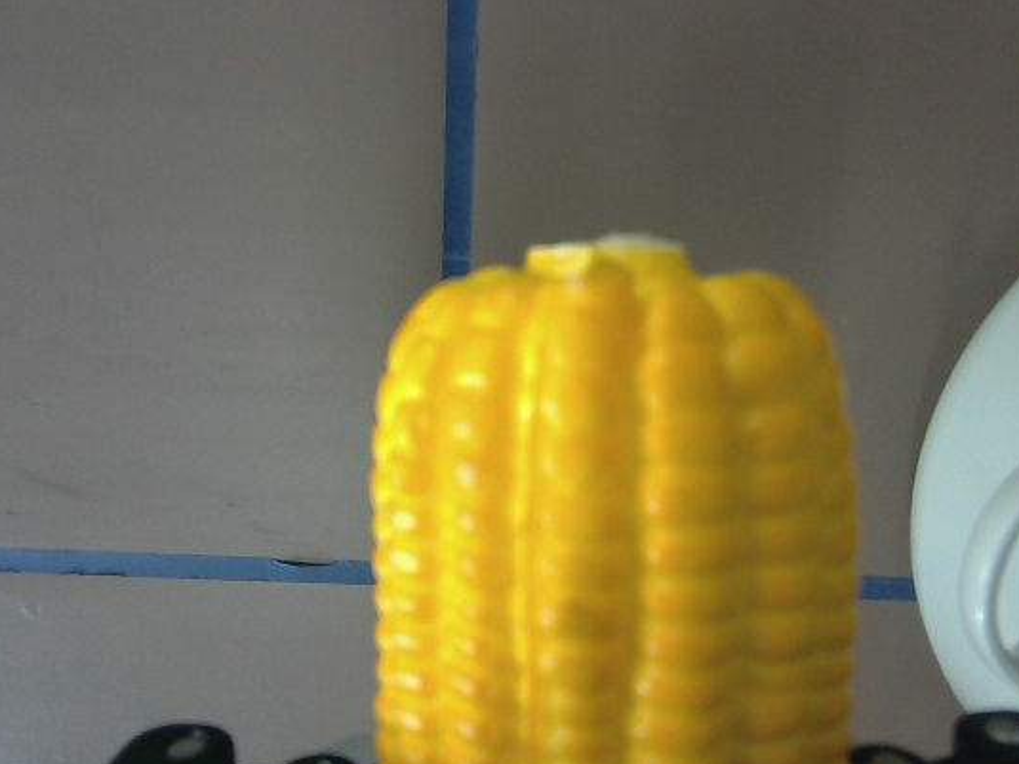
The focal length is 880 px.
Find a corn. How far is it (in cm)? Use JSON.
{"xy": [614, 490], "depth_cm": 9.3}
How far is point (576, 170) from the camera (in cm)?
29.8
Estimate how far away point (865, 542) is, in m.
0.332
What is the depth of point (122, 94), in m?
0.291
